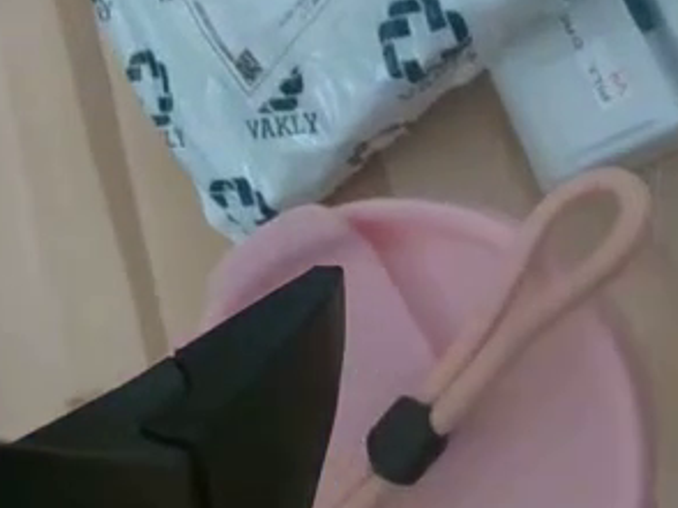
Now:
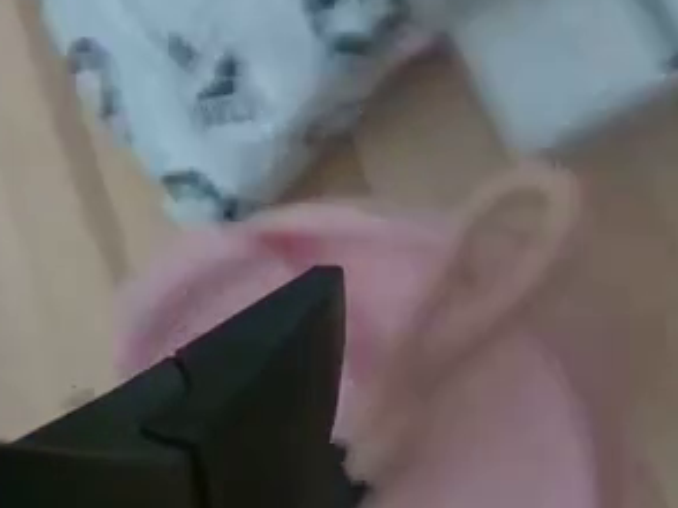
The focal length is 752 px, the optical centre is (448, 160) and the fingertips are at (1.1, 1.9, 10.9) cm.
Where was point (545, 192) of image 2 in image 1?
[618, 193]
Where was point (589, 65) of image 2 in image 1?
[613, 106]
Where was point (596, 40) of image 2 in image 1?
[621, 85]
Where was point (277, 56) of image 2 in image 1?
[341, 77]
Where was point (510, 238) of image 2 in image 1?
[580, 234]
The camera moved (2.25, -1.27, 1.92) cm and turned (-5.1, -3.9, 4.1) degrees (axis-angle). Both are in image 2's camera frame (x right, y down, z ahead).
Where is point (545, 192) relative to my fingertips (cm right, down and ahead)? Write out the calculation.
Match in image 1: (618, 193)
Lens distortion: small
With the camera's turn undone = (618, 193) rotated by (5.1, 3.9, -4.1) degrees = (672, 112)
Shift in x = 672 - 545 = 127 px
Pixels from centre = 672 - 448 = 224 px
Depth = (focal length · move right - pixels from centre · move ahead) / shift = (752 · 2.25 - 224 · 1.92) / 127 = (1692 - 430.08) / 127 = 1261.92 / 127 = 9.9 cm
Right of the camera = (x - centre x) · depth / focal length = (545 - 448) · 9.9 / 752 = 1.3 cm
Down from the camera = (y - centre y) · depth / focal length = (192 - 160) · 9.9 / 752 = 0.4 cm
Offset = (right, down, depth) - fingertips = (1.3, 0.4, 9.9) - (1.1, 1.9, 10.9) = (0.2, -1.5, -1.0) cm
Would the fingertips close on that exact spot? maybe
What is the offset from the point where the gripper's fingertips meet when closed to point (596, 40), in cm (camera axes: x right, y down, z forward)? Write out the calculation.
Match in image 1: (621, 85)
Lens distortion: small
With the camera's turn undone = (621, 85) rotated by (5.1, 3.9, -4.1) degrees = (670, 0)
Shift in x = 670 - 596 = 74 px
Pixels from centre = 670 - 448 = 222 px
Depth = (focal length · move right - pixels from centre · move ahead) / shift = (752 · 2.25 - 222 · 1.92) / 74 = (1692 - 426.24) / 74 = 1265.76 / 74 = 17.1 cm
Right of the camera = (x - centre x) · depth / focal length = (596 - 448) · 17.1 / 752 = 3.4 cm
Down from the camera = (y - centre y) · depth / focal length = (40 - 160) · 17.1 / 752 = -2.7 cm
Offset = (right, down, depth) - fingertips = (3.4, -2.7, 17.1) - (1.1, 1.9, 10.9) = (2.3, -4.6, 6.2) cm
Would the fingertips close on that exact spot? no
